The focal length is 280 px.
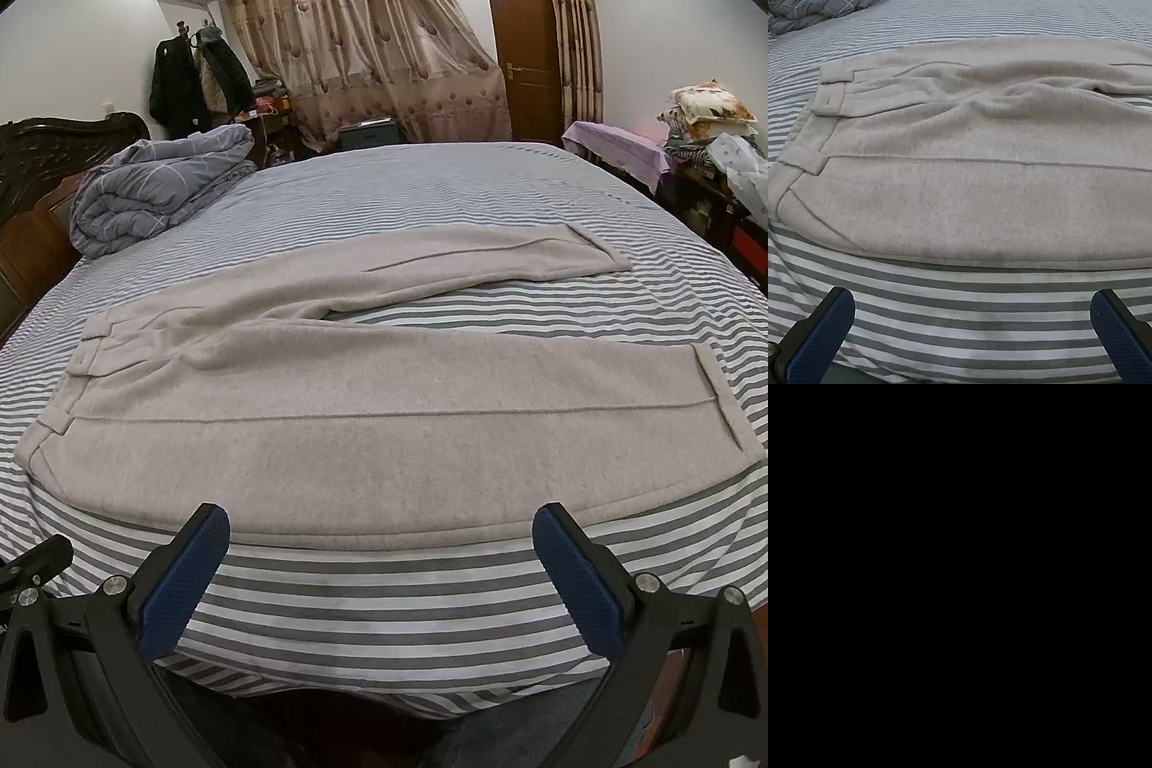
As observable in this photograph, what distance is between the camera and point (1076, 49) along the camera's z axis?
0.435m

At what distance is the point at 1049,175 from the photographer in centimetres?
27.5

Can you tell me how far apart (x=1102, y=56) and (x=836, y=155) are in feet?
1.519

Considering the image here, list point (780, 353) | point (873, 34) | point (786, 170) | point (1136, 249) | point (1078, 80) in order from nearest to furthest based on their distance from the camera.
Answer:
point (780, 353) < point (1136, 249) < point (786, 170) < point (1078, 80) < point (873, 34)

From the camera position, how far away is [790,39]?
0.752 m

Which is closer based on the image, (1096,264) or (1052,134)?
(1096,264)

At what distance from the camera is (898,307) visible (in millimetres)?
225

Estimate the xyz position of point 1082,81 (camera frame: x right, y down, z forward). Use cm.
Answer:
(16.8, -15.6, 34.3)

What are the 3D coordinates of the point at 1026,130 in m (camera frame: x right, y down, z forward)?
(0.077, -0.073, 0.316)

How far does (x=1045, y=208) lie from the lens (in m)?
0.254

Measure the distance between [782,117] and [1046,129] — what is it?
1.407 ft

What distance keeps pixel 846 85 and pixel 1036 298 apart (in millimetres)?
386

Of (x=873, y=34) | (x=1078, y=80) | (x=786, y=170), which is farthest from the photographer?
(x=873, y=34)

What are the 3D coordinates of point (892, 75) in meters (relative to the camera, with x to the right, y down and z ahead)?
(-0.103, -0.178, 0.393)

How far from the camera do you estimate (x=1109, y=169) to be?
273 millimetres

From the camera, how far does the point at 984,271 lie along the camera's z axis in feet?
0.767

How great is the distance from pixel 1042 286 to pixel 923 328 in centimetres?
10.7

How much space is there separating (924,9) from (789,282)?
747 millimetres

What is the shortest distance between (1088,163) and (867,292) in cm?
26.0

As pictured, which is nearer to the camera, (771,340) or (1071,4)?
(771,340)

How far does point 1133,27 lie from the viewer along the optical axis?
0.538m

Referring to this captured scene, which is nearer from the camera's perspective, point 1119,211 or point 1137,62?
point 1119,211

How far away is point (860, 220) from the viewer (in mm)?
260
